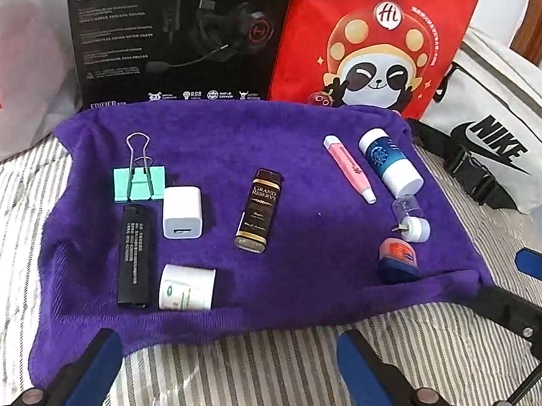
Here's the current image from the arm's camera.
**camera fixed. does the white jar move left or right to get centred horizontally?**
right

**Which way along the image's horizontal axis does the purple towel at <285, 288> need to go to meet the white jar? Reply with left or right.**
left

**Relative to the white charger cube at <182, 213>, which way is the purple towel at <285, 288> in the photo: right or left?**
right

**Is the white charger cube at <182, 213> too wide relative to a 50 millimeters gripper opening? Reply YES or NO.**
NO

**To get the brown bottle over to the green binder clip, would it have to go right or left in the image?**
left

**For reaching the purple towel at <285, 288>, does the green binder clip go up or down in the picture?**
down

